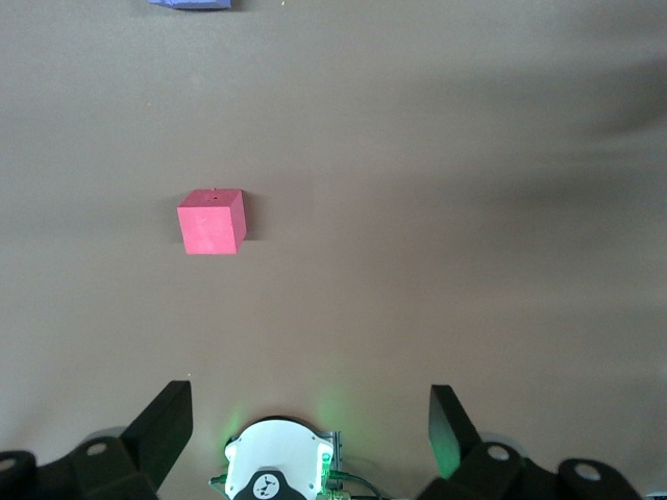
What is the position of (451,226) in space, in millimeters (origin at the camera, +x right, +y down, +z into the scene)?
(148, -36, 519)

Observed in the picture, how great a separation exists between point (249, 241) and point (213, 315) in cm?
13.4

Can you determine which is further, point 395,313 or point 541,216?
point 395,313

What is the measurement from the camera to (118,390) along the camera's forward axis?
0.647 m

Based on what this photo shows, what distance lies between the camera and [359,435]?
27.54 inches

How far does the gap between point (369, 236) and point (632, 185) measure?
330 millimetres

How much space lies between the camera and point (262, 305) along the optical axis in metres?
0.574

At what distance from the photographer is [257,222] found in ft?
1.692

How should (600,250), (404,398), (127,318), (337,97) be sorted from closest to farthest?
(337,97)
(600,250)
(127,318)
(404,398)

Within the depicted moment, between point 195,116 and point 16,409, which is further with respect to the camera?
point 16,409

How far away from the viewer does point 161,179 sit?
0.489 meters

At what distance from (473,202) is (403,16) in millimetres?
227

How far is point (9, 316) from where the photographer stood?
0.579 metres

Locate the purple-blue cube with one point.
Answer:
[190,3]

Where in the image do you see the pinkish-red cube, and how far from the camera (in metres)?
(213, 223), 0.455 metres

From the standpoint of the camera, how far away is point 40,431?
69.0 cm

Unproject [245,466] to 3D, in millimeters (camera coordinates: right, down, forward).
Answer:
(-142, 330, 625)

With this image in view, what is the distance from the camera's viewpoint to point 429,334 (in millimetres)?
599

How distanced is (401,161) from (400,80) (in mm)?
90
